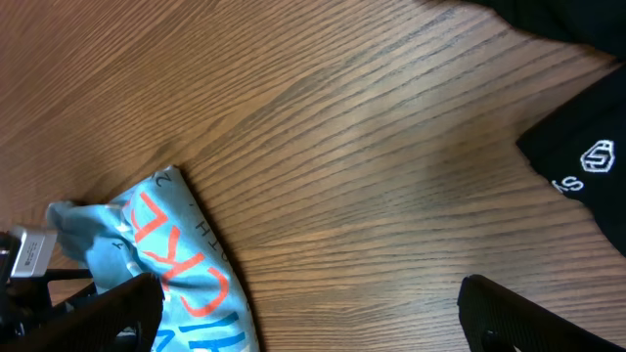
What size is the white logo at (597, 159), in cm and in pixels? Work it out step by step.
Actual size ≈ 1.7 cm
Edge pixels: (597, 142), (597, 172)
Size in pixels = 172 - 142 = 30 px
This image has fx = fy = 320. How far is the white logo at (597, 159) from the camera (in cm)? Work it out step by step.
Depth = focal length · actual size / size in pixels = 320 · 1.7 / 30 = 18.1 cm
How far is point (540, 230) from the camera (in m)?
0.206
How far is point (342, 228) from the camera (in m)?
0.258
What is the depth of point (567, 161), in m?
0.175
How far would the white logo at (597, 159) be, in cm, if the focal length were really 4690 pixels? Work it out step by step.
Depth = focal length · actual size / size in pixels = 4690 · 1.7 / 30 = 265.8 cm
